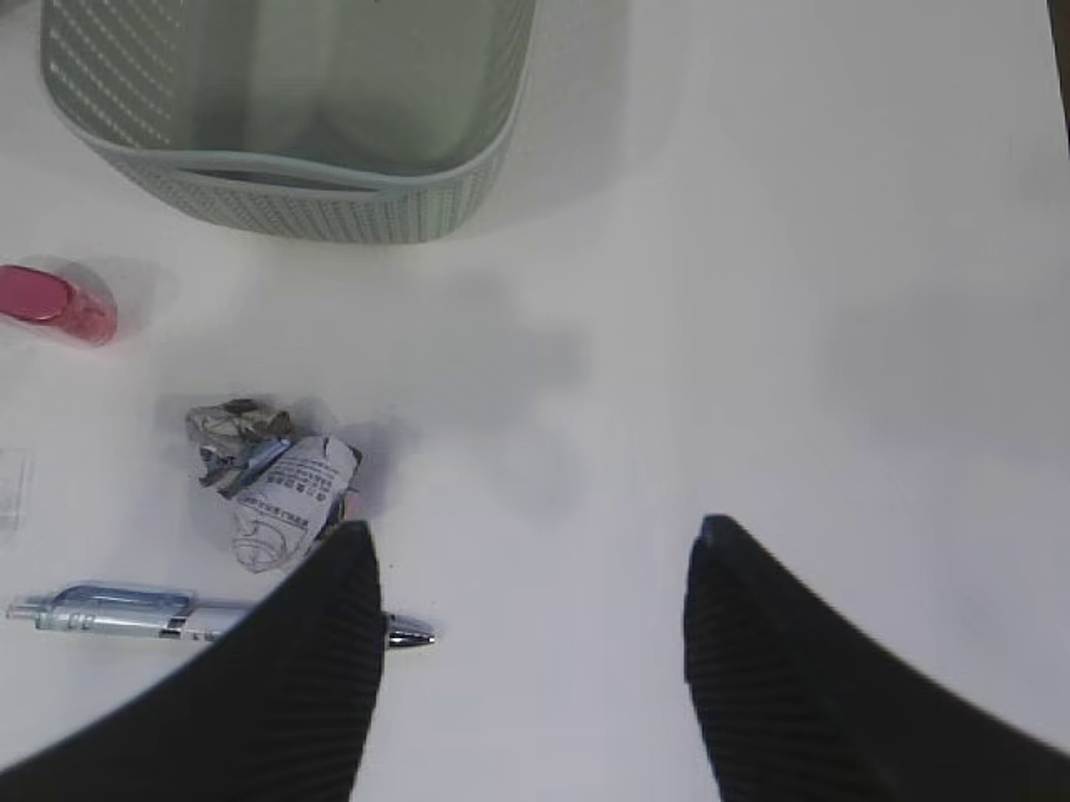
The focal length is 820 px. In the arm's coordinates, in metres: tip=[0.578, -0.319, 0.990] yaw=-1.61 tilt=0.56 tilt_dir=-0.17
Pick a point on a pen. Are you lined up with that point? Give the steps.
Pen: pixel (152, 617)
Where the gripper would land: (479, 502)
Gap right in the picture ≈ -0.116 m
Gap up in the picture ≈ -0.038 m
Picture right, in the arm's axes = (cos(yaw), sin(yaw)) = (cos(-1.61), sin(-1.61)) = (-0.039, -0.999)
Picture up, in the arm's axes = (-sin(yaw), cos(yaw)) = (0.999, -0.039)
Move = gap right × picture right + gap up × picture up = -0.116 × (-0.039, -0.999) + (-0.038) × (0.999, -0.039) = (-0.033, 0.117) m
Target = tip + move = (0.578, -0.319) + (-0.033, 0.117) = (0.545, -0.202) m
Length of the move = √((-0.033)² + 0.117²) = 0.122 m
Lined up (within 0.02 m)? 0.122 ≥ 0.02, so no
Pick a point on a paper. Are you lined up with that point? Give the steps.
Paper: pixel (273, 475)
Where the gripper would land: (479, 502)
Gap right in the picture ≈ -0.074 m
Gap up in the picture ≈ 0.011 m
Picture right, in the arm's axes = (cos(yaw), sin(yaw)) = (cos(-1.61), sin(-1.61)) = (-0.039, -0.999)
Picture up, in the arm's axes = (-sin(yaw), cos(yaw)) = (0.999, -0.039)
Move = gap right × picture right + gap up × picture up = -0.074 × (-0.039, -0.999) + 0.011 × (0.999, -0.039) = (0.014, 0.073) m
Target = tip + move = (0.578, -0.319) + (0.014, 0.073) = (0.592, -0.246) m
Length of the move = √(0.014² + 0.073²) = 0.074 m
Lined up (within 0.02 m)? 0.074 ≥ 0.02, so no
